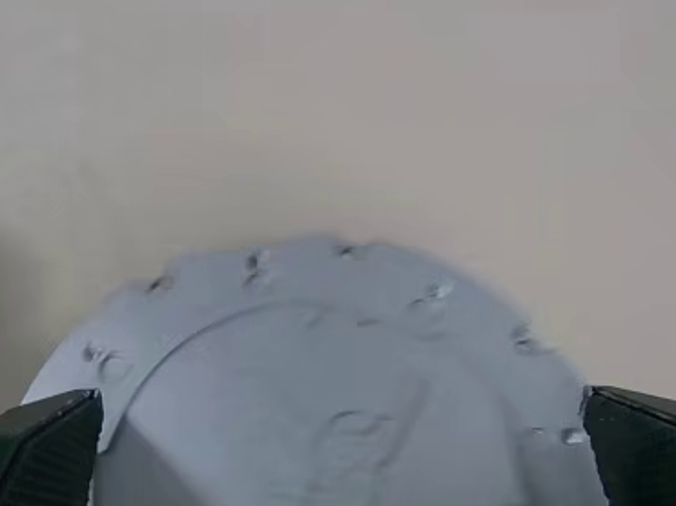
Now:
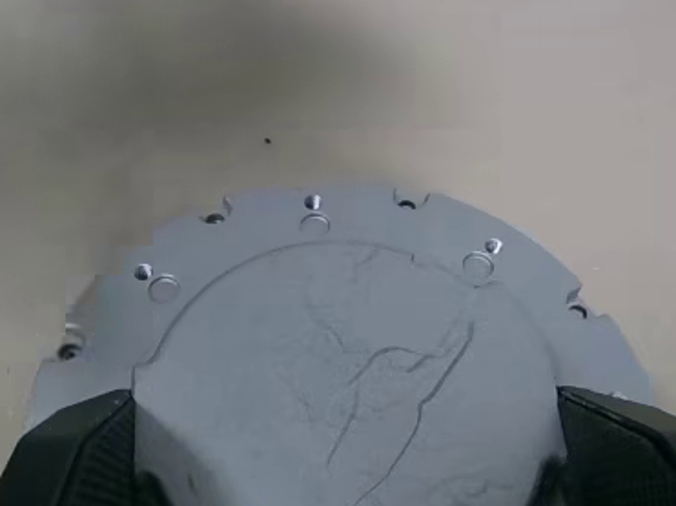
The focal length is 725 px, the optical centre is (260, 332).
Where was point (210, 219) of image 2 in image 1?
moved
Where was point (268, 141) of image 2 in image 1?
hidden
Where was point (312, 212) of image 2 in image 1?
moved
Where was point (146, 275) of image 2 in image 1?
moved
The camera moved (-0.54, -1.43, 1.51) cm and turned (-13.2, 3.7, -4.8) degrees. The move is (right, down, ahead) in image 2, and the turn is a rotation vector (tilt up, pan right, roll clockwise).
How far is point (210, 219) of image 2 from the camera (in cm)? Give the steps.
In image 1: it moved, so can't triangulate
Depth by eye ≈ 11.5 cm
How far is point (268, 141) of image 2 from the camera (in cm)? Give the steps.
In image 1: hidden, so can't triangulate
Depth by eye ≈ 16.3 cm
